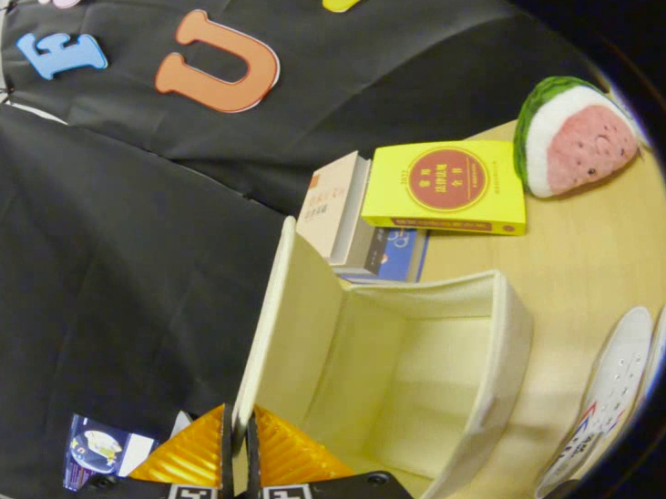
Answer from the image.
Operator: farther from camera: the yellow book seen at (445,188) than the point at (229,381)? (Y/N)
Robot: N.
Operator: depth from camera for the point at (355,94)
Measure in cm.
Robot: Depth: 57.3 centimeters.
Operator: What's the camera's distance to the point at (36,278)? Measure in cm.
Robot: It's 54.5 centimeters away.
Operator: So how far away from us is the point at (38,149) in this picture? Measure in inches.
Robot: About 22.3 inches.
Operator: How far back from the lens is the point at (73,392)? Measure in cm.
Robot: 54.7 centimeters, roughly.
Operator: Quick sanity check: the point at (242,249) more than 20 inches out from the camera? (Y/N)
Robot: Y.
